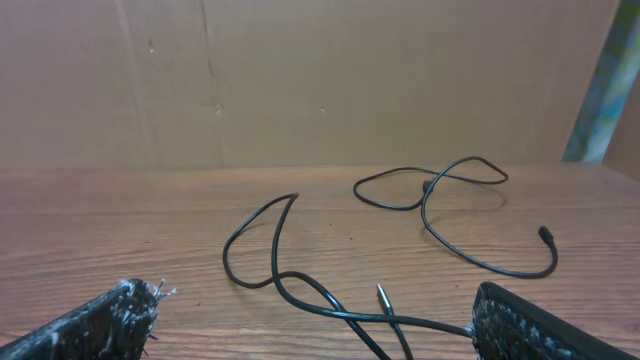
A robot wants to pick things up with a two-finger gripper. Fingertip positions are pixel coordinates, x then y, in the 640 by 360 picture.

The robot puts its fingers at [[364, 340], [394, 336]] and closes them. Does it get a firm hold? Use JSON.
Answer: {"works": false, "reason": "too_narrow"}

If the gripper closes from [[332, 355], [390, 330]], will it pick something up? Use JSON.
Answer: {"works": false, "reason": "slips"}

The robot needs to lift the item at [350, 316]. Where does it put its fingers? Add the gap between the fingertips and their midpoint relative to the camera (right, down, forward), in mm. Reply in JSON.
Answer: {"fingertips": [[278, 328], [306, 300]], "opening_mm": 35, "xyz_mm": [-20, 110, 264]}

